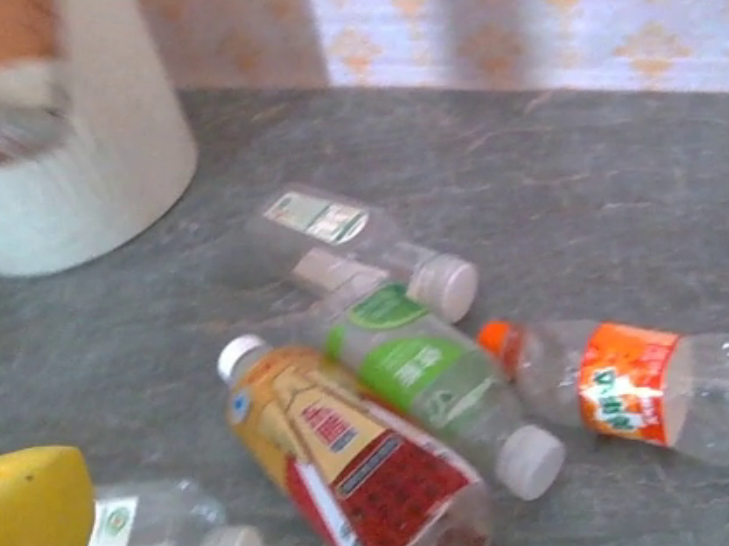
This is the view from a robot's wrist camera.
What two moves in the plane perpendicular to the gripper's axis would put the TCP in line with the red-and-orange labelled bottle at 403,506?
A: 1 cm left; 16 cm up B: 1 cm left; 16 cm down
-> B
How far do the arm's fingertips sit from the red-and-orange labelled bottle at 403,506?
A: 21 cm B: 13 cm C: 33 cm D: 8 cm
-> A
